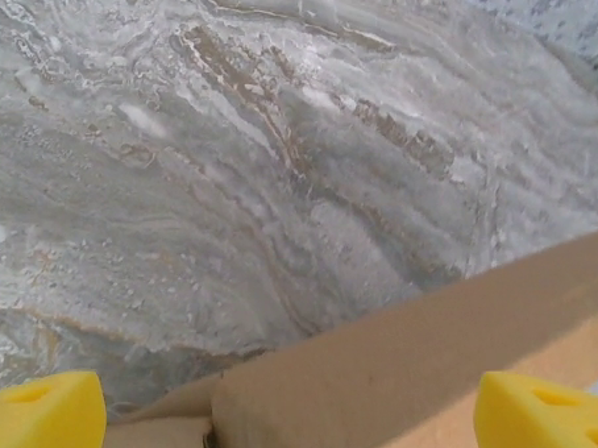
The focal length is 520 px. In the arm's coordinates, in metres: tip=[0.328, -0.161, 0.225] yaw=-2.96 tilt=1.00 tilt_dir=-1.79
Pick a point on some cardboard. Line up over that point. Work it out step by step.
Cardboard: at (341, 426)
Spot straight below the gripper: (68, 428)
Offset right in the image ≈ 0.024 m
Offset up in the image ≈ -0.003 m
Image right, in the arm's axes = (cos(yaw), sin(yaw)) = (cos(-2.96), sin(-2.96)) = (-0.984, -0.181)
Image up, in the arm's axes = (-sin(yaw), cos(yaw)) = (0.181, -0.984)
Move = offset right * image right + offset up * image up = 0.024 * (-0.984, -0.181) + (-0.003) * (0.181, -0.984) = (-0.024, -0.001) m
Goal = tip + move = (0.328, -0.161) + (-0.024, -0.001) = (0.304, -0.162) m
Length of the move = sqrt((-0.024)^2 + (-0.001)^2) = 0.024 m
Lined up already (within 0.02 m)? 0.024 >= 0.02, so no
